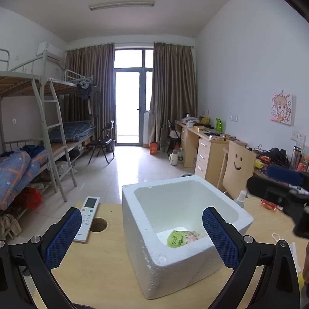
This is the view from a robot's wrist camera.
- Give the depth of the soft green pouch at <178, 239> relative to the camera.
- 0.267 meters
- Estimate how far the white foam box at <152, 238> lies from the desk at <97, 266> in the physical scene.
- 0.198 meters
- Camera distance of the white foam box at <152, 238>?
- 0.150 meters
- What's the length of the vector from the surface at <74, 255> to the soft green pouch at <178, 239>?
- 0.239 meters
